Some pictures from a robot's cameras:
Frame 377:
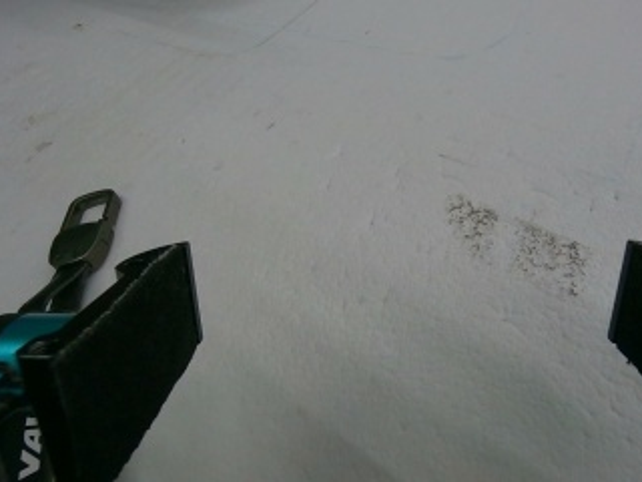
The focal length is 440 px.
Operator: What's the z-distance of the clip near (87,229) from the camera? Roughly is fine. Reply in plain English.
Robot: 182 millimeters, roughly.
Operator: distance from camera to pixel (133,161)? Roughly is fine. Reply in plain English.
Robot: Somewhere near 216 millimeters.
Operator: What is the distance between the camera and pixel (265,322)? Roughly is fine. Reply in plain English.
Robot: The camera is 146 millimeters from pixel (265,322).
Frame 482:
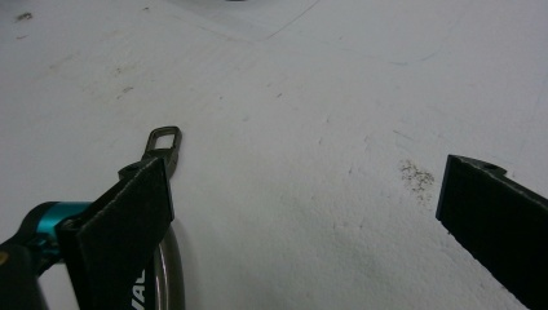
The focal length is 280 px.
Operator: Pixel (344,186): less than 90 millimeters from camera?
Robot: no
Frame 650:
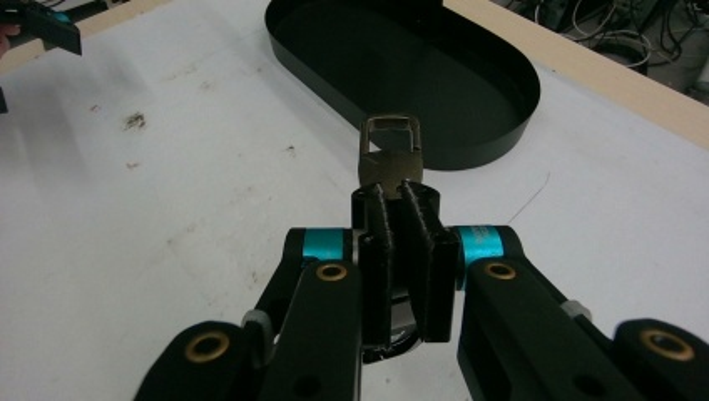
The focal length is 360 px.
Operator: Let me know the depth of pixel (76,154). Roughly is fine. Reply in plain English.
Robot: Around 320 millimeters.
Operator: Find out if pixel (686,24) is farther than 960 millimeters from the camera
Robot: yes
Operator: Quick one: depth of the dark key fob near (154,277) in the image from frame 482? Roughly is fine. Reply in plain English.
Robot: Looks like 114 millimeters.
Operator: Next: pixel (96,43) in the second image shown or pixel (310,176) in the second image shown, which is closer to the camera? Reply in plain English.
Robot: Looks like pixel (310,176) in the second image shown.
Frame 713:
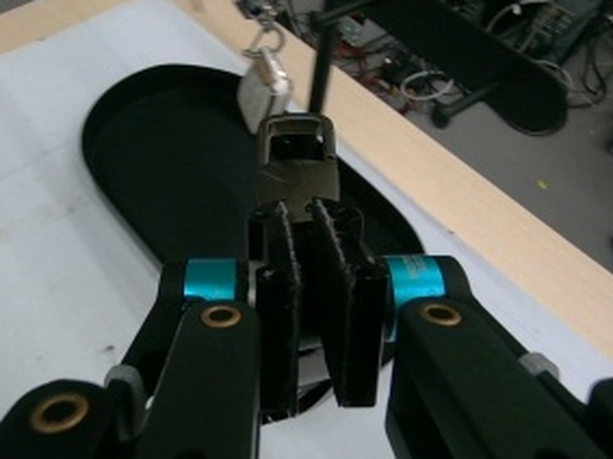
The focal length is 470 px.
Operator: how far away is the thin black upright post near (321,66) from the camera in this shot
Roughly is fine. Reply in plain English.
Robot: It's roughly 284 millimeters from the lens.
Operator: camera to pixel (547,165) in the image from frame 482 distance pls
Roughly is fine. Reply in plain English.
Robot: Depth: 151 millimeters.
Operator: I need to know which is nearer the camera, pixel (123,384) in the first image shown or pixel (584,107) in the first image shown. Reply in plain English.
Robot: Closer: pixel (123,384) in the first image shown
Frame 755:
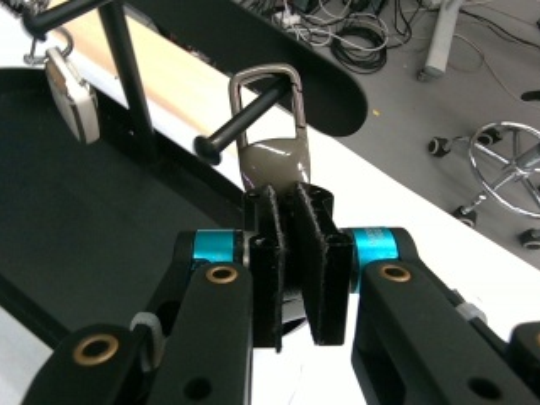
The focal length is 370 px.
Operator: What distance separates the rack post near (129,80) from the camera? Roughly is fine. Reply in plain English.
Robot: I'd estimate 202 millimeters.
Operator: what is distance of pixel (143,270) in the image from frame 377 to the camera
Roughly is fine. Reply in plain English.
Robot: I'd estimate 78 millimeters.
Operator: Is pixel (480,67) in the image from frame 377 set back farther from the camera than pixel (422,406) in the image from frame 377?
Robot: yes
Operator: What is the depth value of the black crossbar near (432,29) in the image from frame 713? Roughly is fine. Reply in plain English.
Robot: It's 202 millimeters away.
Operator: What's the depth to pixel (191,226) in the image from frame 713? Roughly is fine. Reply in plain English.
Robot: Pixel (191,226) in the image from frame 713 sits about 341 millimeters away.
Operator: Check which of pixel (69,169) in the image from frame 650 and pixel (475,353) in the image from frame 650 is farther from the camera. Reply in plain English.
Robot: Pixel (69,169) in the image from frame 650.
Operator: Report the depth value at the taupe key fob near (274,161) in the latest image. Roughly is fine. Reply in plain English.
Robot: Estimated at 99 millimeters.
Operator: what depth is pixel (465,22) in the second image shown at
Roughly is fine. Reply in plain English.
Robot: 240 millimeters from the camera.
